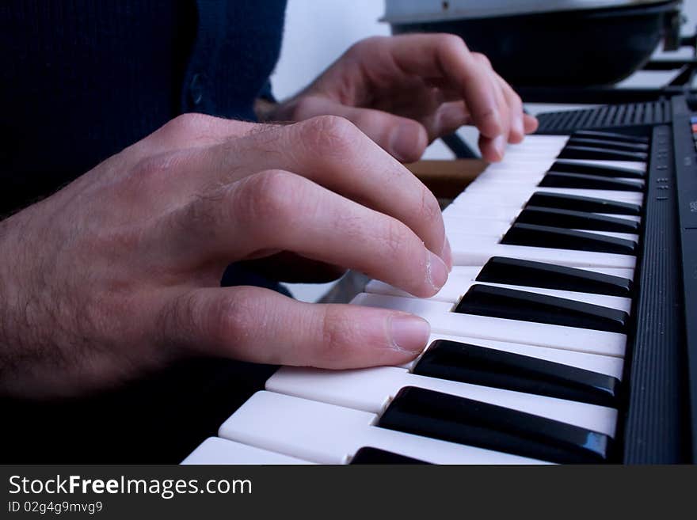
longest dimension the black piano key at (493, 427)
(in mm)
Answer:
75mm
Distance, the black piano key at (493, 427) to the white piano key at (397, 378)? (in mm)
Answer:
44mm
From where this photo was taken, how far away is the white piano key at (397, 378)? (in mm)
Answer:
310mm
